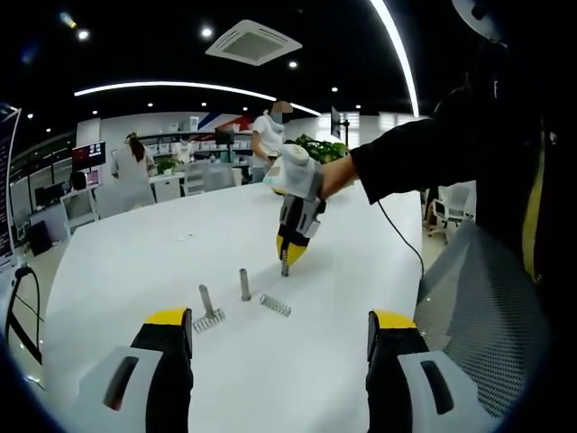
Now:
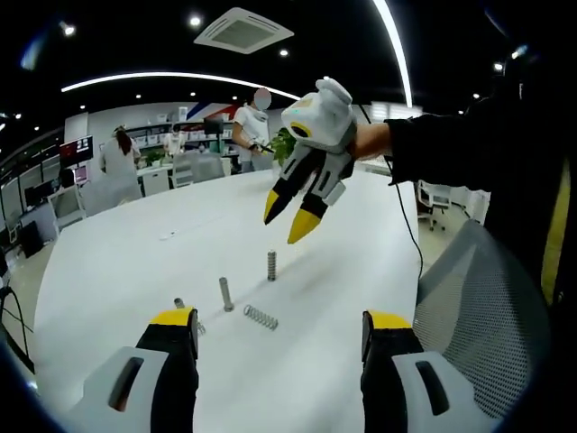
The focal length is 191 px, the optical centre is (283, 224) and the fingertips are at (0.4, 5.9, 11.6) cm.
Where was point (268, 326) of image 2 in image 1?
[283, 313]
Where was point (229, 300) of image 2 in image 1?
[247, 290]
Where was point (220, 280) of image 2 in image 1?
[240, 271]
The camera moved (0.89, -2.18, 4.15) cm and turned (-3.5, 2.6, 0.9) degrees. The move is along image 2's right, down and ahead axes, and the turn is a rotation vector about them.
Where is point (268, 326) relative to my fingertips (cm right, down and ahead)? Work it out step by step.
Same point in image 1: (283, 313)
Lens distortion: too large to triangulate
Estimated depth: about 23.8 cm
Right of the camera: about -2.0 cm
Down from the camera: about 14.2 cm
From the fingertips = (right, down, depth) - fingertips = (-2.0, 14.2, 23.8) - (0.4, 5.9, 11.6) = (-2.4, 8.3, 12.2) cm
Between the fingers? no
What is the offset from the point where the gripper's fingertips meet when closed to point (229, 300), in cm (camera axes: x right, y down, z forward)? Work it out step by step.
Same point in image 1: (247, 290)
Lens distortion: too large to triangulate
Estimated depth: about 25.5 cm
Right of the camera: about -7.9 cm
Down from the camera: about 11.2 cm
From the fingertips = (right, down, depth) - fingertips = (-7.9, 11.2, 25.5) - (0.4, 5.9, 11.6) = (-8.3, 5.3, 13.9) cm
Between the fingers? no
